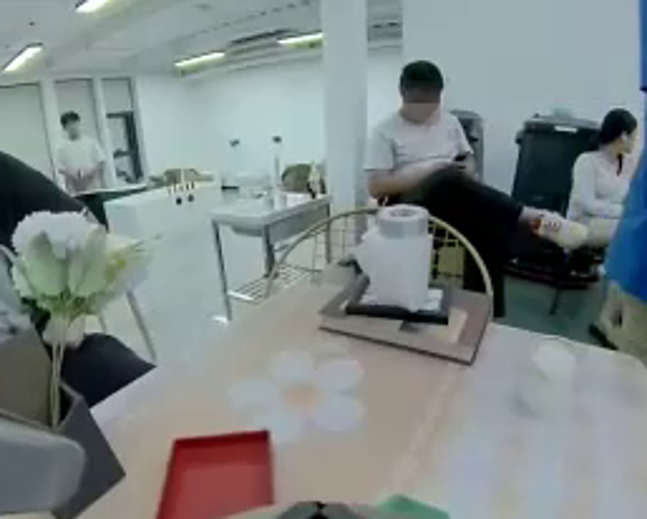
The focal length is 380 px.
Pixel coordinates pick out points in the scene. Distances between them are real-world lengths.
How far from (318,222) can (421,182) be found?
1.00 meters

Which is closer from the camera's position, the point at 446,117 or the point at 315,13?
the point at 446,117

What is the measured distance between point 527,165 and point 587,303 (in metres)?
0.96

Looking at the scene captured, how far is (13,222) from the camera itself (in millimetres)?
616

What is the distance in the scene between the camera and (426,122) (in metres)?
1.86

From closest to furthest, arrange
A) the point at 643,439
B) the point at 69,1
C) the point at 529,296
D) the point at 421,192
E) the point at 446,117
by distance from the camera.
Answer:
the point at 643,439 < the point at 421,192 < the point at 446,117 < the point at 529,296 < the point at 69,1

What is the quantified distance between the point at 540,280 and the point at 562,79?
1.52 meters

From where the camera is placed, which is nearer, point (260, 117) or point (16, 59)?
point (16, 59)

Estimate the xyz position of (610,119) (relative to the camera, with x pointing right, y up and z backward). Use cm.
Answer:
(155.5, 80.8, -176.7)

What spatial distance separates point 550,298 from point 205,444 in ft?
7.67

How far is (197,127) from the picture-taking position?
5.37 m

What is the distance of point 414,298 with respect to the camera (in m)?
0.53

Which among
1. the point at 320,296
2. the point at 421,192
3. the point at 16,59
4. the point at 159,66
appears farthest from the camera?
the point at 159,66

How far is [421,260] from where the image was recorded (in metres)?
0.52

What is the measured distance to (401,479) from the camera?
310mm

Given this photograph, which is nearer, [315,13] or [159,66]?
[315,13]

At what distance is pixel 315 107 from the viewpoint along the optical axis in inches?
186.94

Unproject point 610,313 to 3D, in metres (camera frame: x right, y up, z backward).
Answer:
(1.457, -0.239, -1.645)

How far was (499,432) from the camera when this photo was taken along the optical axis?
353mm

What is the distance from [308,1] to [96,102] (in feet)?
10.04

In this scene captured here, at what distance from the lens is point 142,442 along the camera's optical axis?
0.36m

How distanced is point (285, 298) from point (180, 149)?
17.253ft

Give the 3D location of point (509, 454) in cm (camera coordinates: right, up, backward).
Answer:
(18.6, -19.0, -32.3)
